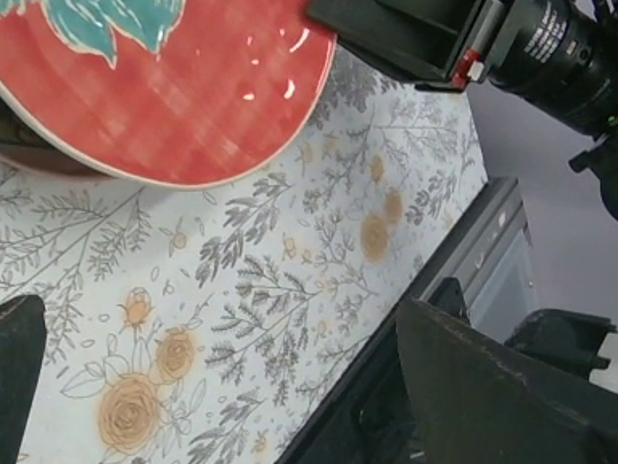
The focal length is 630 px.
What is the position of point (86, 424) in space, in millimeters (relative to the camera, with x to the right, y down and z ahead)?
(-110, 96, 301)

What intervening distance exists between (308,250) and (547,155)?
38.2 centimetres

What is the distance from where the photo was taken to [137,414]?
12.86 inches

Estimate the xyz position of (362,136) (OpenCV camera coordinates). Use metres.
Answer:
(0.041, -0.076, 0.510)

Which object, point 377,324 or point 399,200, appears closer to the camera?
point 377,324

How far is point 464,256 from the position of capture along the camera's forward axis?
0.65 meters

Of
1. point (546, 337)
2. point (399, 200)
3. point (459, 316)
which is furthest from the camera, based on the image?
point (459, 316)

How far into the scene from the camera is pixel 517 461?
3.67 inches

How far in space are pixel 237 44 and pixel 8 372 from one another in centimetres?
22.1

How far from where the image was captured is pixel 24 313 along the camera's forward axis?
128mm

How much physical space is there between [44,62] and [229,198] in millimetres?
172

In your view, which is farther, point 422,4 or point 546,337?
point 546,337

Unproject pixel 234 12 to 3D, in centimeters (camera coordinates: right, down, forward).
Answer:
(-3.7, -10.6, 30.4)

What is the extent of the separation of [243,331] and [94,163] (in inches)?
7.57

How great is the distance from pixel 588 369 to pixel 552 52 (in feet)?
0.72

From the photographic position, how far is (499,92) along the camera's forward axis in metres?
0.70

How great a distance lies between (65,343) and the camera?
0.29 m

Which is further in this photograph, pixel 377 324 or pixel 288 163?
pixel 377 324

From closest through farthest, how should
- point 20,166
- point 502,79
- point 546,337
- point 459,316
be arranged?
1. point 20,166
2. point 502,79
3. point 546,337
4. point 459,316

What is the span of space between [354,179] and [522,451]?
1.352 ft

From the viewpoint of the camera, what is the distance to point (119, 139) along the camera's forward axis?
0.801ft

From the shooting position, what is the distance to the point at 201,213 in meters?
0.37

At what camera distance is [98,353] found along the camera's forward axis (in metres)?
0.31
